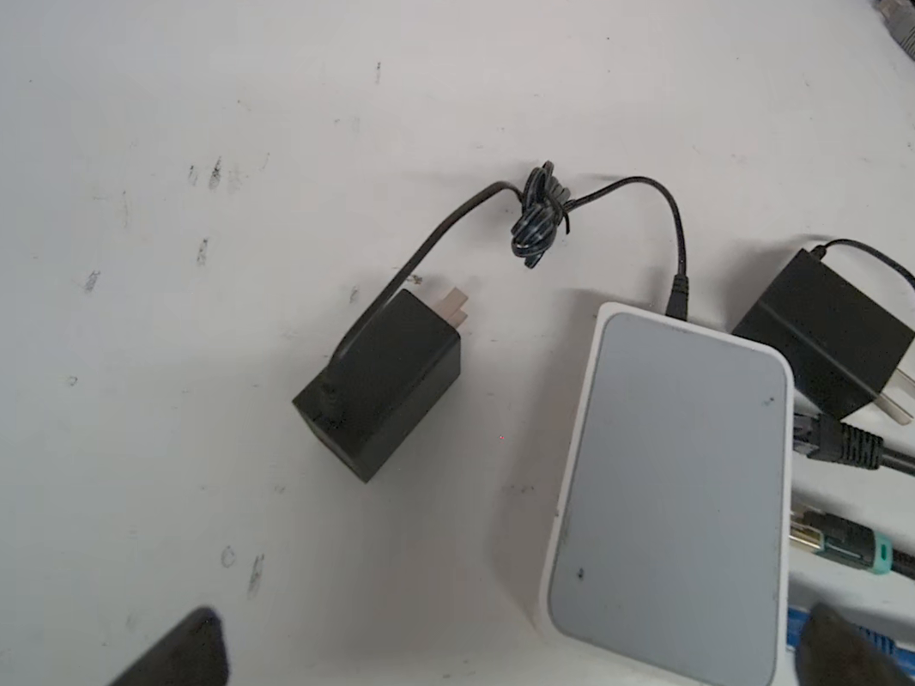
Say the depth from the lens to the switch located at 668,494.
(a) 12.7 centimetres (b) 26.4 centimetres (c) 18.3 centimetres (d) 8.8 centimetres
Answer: c
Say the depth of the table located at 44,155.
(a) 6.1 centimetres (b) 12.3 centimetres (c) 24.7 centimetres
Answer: c
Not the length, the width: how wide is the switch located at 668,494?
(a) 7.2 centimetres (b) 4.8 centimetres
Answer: a
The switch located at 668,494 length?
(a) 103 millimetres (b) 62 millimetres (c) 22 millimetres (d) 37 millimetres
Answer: a
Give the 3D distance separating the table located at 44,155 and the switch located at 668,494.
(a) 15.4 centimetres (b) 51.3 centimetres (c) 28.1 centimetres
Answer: c
